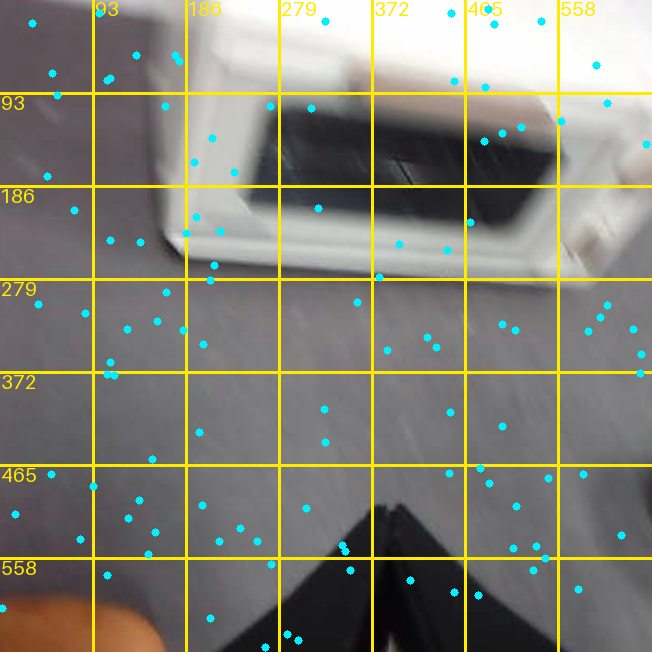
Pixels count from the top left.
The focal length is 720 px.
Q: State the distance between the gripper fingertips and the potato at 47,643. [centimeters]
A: about 25.2 centimeters
